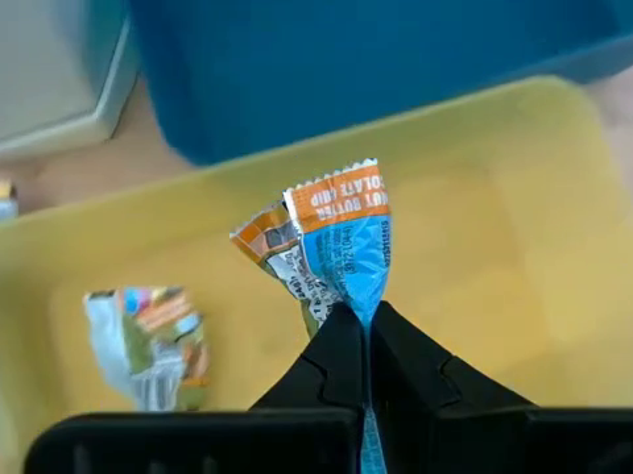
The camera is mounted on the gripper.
Input: So how far away from us is the yellow tray at (x=512, y=198) in this picture? A rough figure will do.
Output: 22 cm
Input: closest to cam between point (x=11, y=269) and point (x=273, y=404)?
Output: point (x=273, y=404)
Input: From where the camera sits, does point (x=358, y=385) lie nearer than point (x=11, y=233)?
Output: yep
Input: Give me the direct distance from the yellow tray at (x=512, y=198) to point (x=273, y=404). A rough figure will do.
Output: 19 cm
Input: Please tell me the depth of point (x=545, y=157) as seen from the camera. A rough figure will do.
Output: 19 cm
Input: Tell me if point (x=307, y=362) is beyond 4 cm from the camera.
Output: yep
